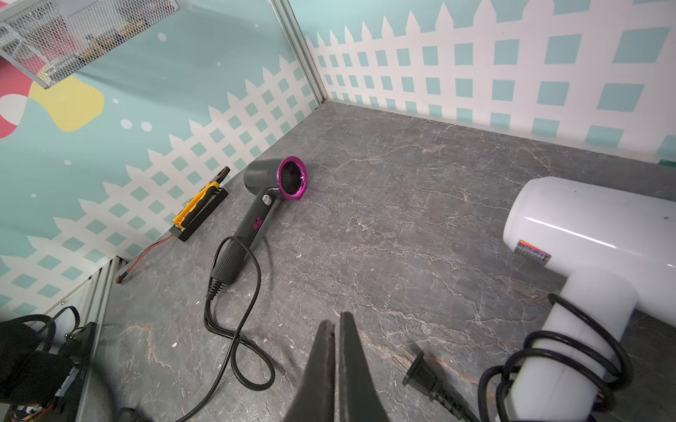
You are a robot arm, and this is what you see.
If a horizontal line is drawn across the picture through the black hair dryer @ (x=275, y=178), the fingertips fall below it.
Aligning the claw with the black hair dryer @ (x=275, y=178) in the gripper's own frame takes 0.103 metres to the left and 0.058 metres down.
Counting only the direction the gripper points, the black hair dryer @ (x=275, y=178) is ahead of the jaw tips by 0.326 metres.
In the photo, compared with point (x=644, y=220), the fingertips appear lower.
